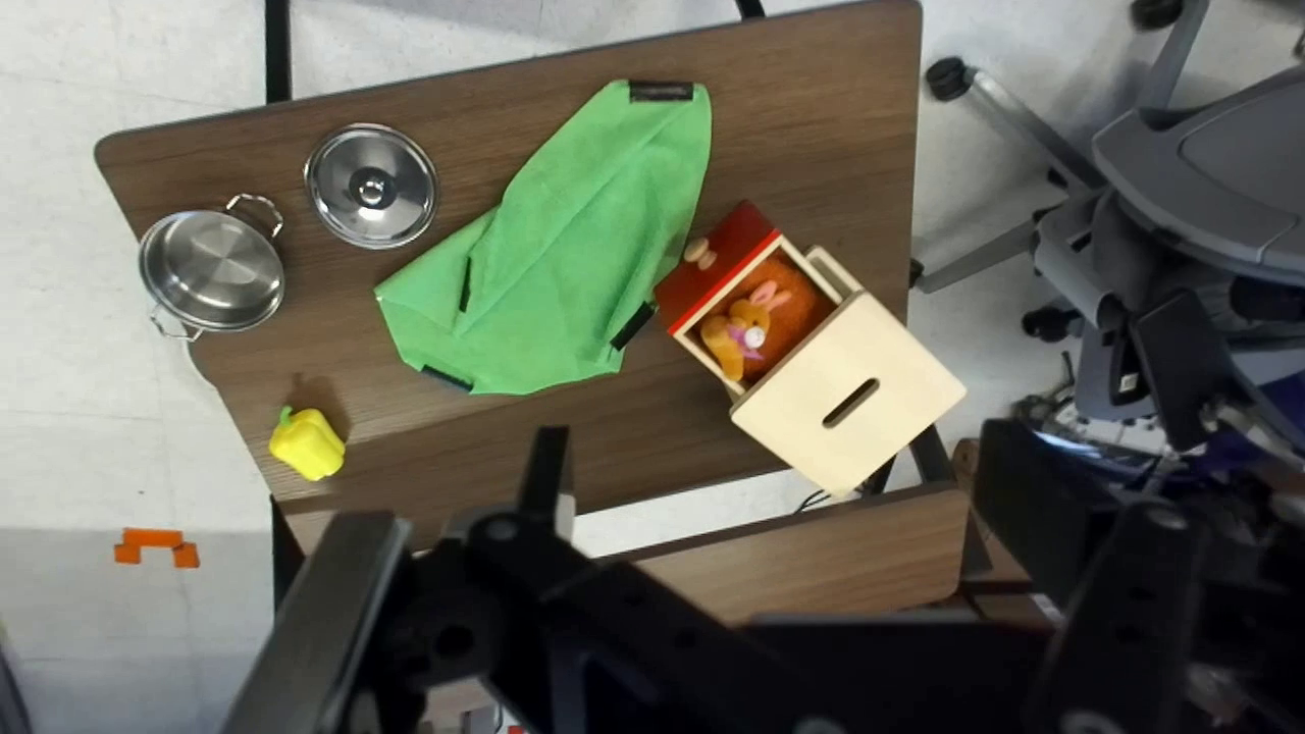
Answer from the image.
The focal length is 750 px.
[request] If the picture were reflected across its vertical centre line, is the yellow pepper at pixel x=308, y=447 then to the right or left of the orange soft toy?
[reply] Right.
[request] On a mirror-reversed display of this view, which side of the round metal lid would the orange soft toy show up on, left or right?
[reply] Left.
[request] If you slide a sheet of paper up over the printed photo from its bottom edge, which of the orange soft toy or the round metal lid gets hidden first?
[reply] The orange soft toy.
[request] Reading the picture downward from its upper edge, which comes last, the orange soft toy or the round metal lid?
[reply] The orange soft toy.
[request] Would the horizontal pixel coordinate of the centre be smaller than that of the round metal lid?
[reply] No.
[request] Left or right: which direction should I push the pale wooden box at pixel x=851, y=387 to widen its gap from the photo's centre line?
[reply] Right.
